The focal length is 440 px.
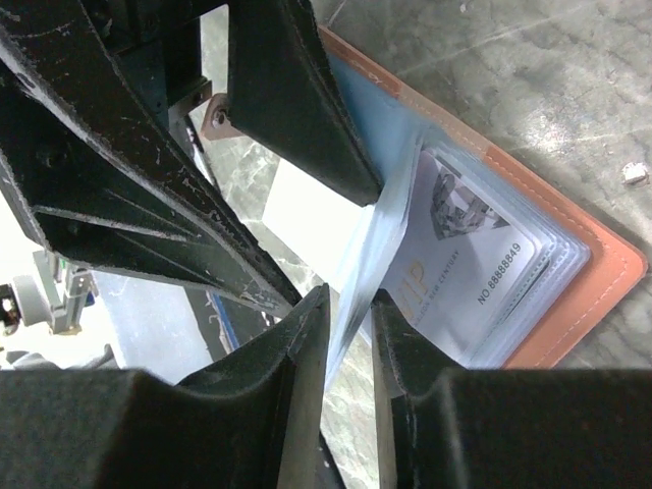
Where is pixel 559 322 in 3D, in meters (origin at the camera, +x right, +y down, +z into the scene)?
(0.071, 0.024, 0.128)

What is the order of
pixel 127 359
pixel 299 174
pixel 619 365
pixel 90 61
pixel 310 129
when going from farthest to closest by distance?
pixel 127 359, pixel 299 174, pixel 310 129, pixel 619 365, pixel 90 61

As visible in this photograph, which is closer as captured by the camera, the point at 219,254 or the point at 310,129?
the point at 219,254

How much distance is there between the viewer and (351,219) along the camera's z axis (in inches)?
7.59

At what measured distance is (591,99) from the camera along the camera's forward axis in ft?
0.38

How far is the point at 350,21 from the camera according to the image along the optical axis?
180 mm

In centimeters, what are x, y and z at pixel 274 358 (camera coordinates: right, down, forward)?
(-1.0, 2.2, 8.7)

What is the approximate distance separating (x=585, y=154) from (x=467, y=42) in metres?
0.05

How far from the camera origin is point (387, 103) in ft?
0.54

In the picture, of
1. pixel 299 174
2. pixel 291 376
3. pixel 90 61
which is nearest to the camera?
pixel 291 376

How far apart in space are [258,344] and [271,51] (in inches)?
4.44

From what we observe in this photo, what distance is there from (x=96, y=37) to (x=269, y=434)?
94 mm

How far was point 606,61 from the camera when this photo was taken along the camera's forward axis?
11.1 centimetres

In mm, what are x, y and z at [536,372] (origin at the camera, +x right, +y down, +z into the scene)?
(16, 10, 32)

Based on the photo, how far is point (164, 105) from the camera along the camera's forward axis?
16.4 centimetres

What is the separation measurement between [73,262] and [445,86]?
13.9 centimetres

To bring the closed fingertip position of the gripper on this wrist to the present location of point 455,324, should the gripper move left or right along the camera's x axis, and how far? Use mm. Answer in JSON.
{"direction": "right", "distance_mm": 37}

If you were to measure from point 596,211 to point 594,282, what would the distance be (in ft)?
0.07

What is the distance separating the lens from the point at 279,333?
0.10m

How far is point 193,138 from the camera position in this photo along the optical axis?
1.060ft

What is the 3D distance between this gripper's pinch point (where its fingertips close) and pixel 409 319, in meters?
0.03

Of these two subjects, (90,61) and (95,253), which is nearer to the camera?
(90,61)

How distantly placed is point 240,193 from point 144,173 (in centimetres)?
17.5

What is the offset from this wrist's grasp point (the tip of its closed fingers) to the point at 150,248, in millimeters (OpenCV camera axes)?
(-66, -17, 4)

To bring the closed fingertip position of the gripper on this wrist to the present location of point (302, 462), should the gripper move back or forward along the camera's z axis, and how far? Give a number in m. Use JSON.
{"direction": "back", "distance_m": 0.059}

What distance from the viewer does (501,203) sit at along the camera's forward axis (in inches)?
5.00

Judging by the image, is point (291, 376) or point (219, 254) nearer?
point (291, 376)
